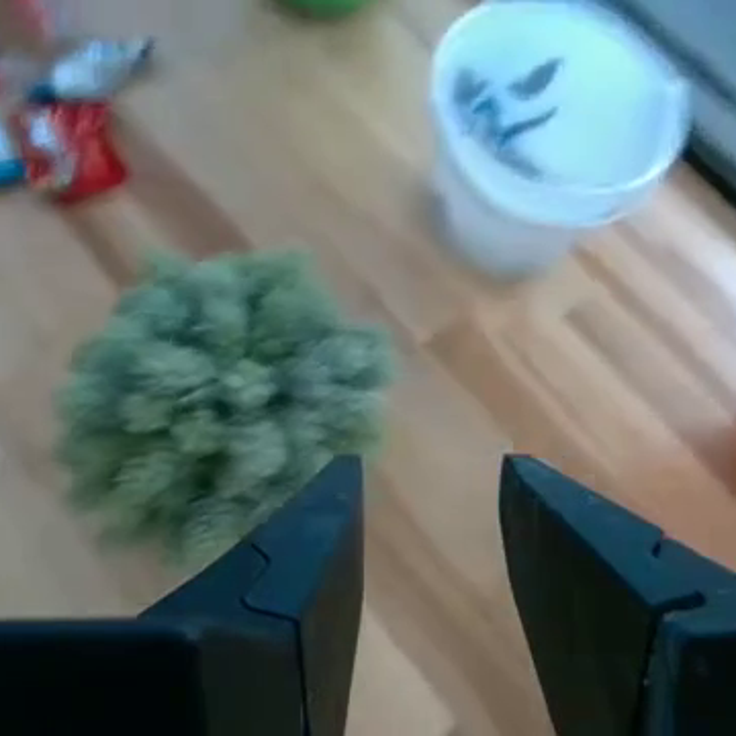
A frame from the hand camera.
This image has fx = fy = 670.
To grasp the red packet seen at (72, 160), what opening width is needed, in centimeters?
5.6 centimeters
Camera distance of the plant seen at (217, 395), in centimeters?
26.0 centimeters
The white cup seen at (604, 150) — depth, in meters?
0.440 meters
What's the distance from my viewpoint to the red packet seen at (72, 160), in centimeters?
42.9 centimeters
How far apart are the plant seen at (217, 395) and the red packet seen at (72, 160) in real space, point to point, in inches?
10.3 inches
